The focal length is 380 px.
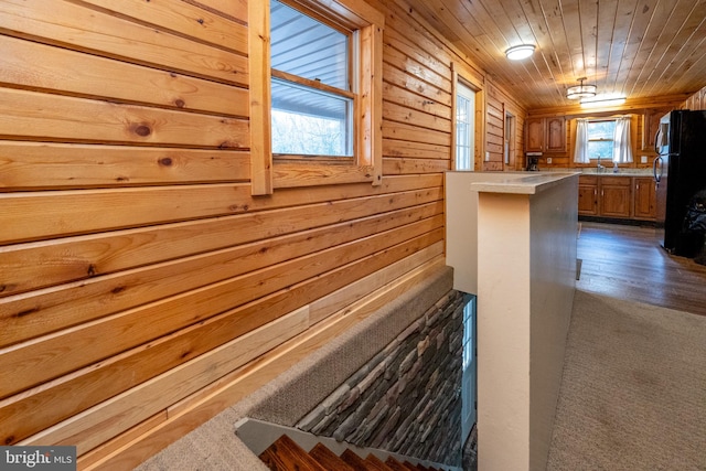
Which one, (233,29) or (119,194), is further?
(233,29)

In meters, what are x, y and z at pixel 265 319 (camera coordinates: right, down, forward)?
(-0.42, 0.40, 1.83)

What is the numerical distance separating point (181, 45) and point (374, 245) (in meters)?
1.68

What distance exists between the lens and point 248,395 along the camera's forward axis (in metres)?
1.69

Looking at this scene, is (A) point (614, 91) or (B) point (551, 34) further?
(A) point (614, 91)

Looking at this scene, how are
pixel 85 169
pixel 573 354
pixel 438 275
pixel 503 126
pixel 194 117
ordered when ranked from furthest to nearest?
pixel 503 126
pixel 438 275
pixel 573 354
pixel 194 117
pixel 85 169

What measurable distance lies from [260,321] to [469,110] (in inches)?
160

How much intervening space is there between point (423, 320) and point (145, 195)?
233 centimetres

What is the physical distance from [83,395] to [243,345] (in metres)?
0.62

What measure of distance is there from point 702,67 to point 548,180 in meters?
5.14

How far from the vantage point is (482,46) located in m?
4.01

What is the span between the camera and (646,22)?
337 centimetres

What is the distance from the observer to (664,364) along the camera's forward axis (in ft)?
7.84

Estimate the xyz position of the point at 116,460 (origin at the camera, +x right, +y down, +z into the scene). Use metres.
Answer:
(-0.78, 0.74, 1.26)

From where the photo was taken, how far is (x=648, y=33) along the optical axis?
12.0 feet

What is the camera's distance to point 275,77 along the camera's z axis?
1.88 meters

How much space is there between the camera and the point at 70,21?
1.12m

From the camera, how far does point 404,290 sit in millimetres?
3010

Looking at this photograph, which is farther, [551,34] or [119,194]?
[551,34]

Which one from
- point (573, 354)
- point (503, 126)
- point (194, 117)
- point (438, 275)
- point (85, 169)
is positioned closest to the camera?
point (85, 169)

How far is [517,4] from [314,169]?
7.59 ft

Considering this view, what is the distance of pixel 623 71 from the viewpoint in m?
5.06

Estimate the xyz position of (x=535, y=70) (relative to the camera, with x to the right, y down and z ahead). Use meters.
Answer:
(2.39, -2.16, 5.00)
